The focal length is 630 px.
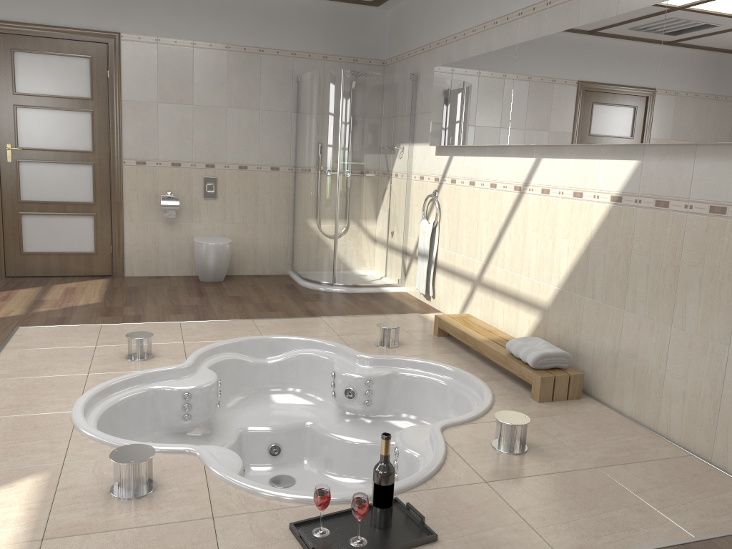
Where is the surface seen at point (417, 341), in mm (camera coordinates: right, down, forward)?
(343, 443, 4201)

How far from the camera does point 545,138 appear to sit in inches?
140

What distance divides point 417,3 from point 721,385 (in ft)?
13.6

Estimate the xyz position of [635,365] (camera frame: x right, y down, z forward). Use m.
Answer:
(1.29, 0.44, 3.03)

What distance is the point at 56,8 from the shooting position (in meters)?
5.27

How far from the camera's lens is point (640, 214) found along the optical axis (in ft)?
9.82

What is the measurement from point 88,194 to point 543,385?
4.34 m

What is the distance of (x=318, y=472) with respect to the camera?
3.68m

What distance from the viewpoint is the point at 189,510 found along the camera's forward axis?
209 centimetres

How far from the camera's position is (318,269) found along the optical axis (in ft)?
18.6

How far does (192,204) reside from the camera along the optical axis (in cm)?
590

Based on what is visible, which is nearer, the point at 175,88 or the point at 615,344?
the point at 615,344

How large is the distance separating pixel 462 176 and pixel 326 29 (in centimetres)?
232

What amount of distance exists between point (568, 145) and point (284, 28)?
3.40 m

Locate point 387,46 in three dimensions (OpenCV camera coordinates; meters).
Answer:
(0.21, -2.21, 6.15)

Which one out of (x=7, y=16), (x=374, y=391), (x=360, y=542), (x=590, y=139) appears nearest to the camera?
(x=360, y=542)

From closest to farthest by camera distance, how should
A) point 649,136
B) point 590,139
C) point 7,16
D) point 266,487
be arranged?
point 266,487 → point 649,136 → point 590,139 → point 7,16

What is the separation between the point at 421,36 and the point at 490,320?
2.59 m

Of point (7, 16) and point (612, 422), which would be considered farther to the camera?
point (7, 16)

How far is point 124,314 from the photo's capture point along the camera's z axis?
4.50 m

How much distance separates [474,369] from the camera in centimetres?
367

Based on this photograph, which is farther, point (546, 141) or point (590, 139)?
point (546, 141)

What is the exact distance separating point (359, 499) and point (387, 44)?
512 cm
